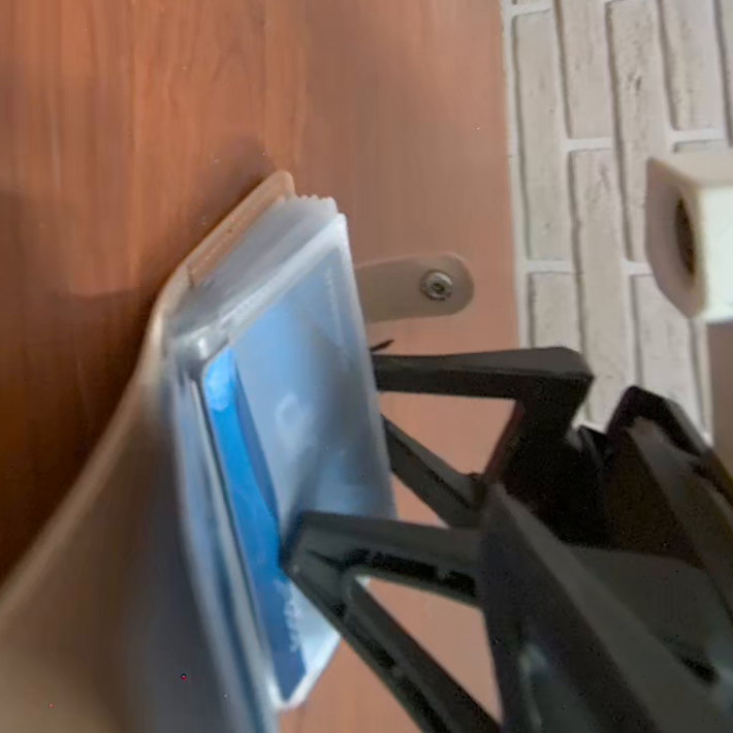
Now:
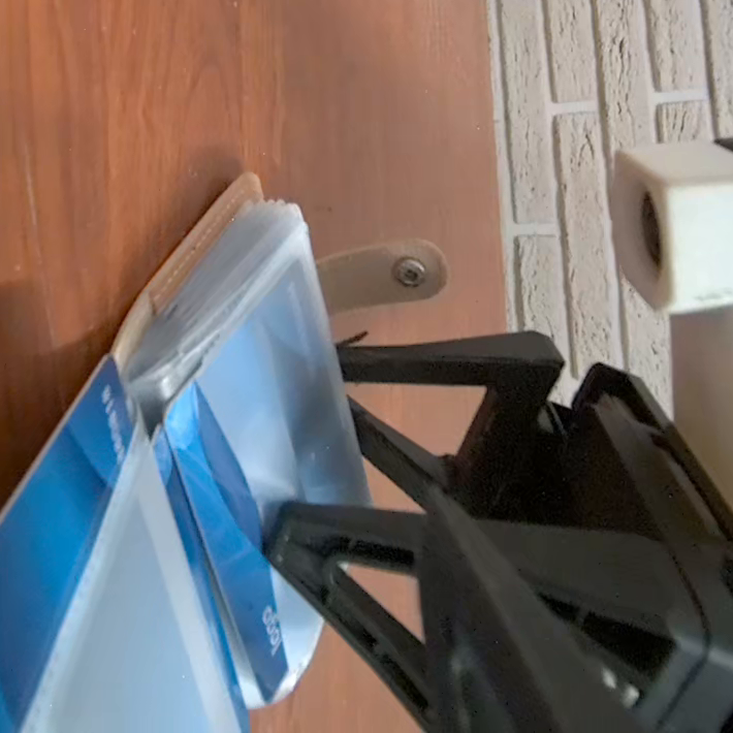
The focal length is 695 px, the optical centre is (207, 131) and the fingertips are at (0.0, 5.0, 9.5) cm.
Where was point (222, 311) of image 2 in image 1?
[261, 284]
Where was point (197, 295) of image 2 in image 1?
[235, 271]
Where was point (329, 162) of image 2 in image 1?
[350, 170]
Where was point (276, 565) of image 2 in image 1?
[291, 575]
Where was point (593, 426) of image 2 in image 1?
[628, 451]
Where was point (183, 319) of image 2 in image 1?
[221, 290]
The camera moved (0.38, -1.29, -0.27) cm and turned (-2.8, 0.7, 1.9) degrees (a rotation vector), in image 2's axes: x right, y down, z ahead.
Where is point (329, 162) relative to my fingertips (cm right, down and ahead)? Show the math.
Same point in image 1: (350, 170)
Lens distortion: small
With the camera's turn undone = (350, 170) rotated by (2.8, -0.7, -1.9) degrees = (342, 131)
Disparity in y = 131 − 162 = -31 px
Pixels from centre = 131 − 131 = 0 px
Depth = (focal length × move down − pixels from centre × move ahead) / disparity = (695 × (-1.29) − 0 × (-0.27)) / (-31) = (-896.55 − 0) / (-31) = -896.55 / (-31) = 28.9 cm
Right of the camera = (x − centre x) × depth / focal length = (329 − 207) × 28.9 / 695 = 5.1 cm
Down from the camera = (y − centre y) × depth / focal length = (162 − 131) × 28.9 / 695 = 1.3 cm
Offset = (right, down, depth) − fingertips = (5.1, 1.3, 28.9) − (0.0, 5.0, 9.5) = (5.1, -3.7, 19.4) cm
Between the fingers? no
